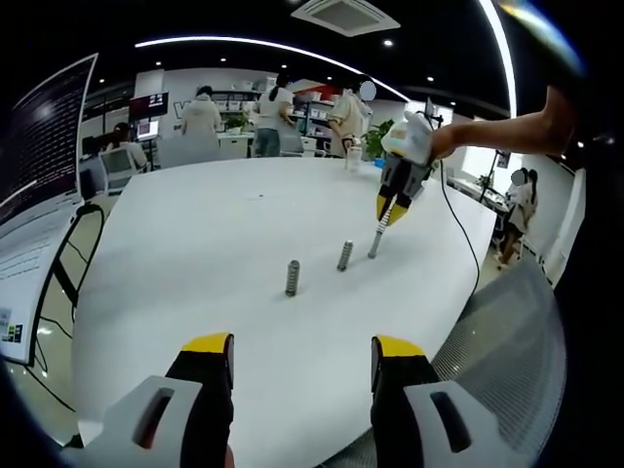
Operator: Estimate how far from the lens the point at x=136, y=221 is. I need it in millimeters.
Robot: about 402 millimeters
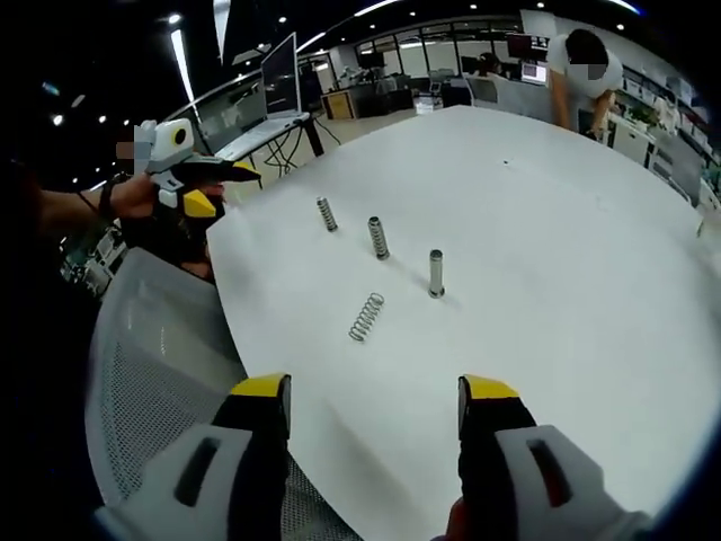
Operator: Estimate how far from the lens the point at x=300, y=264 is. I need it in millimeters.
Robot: about 330 millimeters
